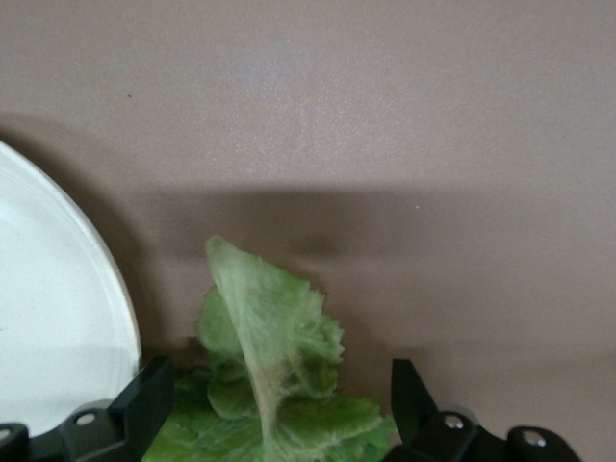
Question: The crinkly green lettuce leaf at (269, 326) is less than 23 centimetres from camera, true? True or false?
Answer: true

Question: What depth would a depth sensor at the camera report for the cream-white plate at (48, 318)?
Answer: about 16.3 centimetres

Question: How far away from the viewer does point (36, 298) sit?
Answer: about 16.1 centimetres

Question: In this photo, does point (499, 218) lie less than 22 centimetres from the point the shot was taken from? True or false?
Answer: true

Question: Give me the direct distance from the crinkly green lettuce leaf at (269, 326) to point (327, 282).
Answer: about 3.3 centimetres

